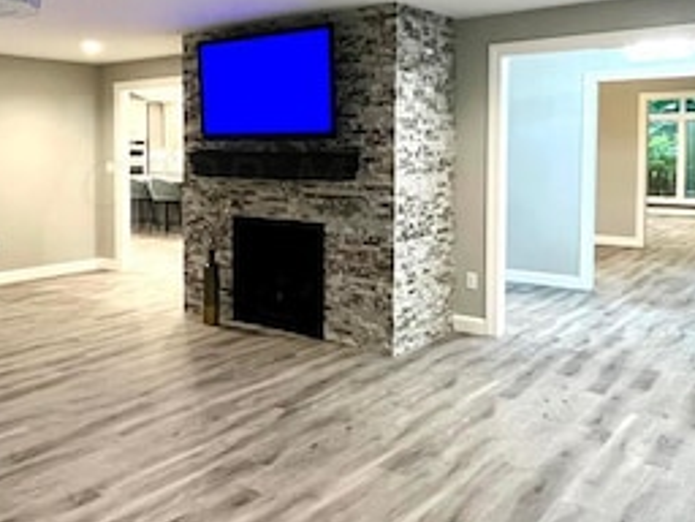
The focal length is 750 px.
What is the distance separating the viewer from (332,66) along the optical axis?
521cm

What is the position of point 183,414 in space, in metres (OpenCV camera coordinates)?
(-0.93, 0.82, 4.14)

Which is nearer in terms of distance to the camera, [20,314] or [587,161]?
[20,314]

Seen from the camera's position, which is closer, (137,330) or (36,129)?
(137,330)

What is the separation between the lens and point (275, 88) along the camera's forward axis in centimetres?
552

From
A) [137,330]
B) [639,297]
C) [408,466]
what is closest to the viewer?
[408,466]

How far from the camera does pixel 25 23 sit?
18.0 ft

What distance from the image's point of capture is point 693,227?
13119 mm

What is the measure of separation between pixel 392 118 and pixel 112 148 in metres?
4.41

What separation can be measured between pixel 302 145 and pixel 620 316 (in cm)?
319

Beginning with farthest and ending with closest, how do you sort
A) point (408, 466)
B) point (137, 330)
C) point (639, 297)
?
1. point (639, 297)
2. point (137, 330)
3. point (408, 466)

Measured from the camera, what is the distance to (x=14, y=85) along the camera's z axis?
293 inches

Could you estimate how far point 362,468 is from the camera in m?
3.58

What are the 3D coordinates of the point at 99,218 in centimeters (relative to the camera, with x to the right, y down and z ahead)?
(-301, -53, 864)

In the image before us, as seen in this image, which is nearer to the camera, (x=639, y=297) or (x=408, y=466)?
(x=408, y=466)

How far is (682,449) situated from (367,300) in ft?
7.18

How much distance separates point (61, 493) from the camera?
3.16 m

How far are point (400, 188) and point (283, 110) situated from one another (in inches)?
41.7

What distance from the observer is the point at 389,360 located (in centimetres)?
532

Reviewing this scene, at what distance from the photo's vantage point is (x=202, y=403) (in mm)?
4326

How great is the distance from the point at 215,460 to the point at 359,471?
67cm

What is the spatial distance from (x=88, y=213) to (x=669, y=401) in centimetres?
635

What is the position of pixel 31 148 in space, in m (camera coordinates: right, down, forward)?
(-3.48, -1.25, 7.72)
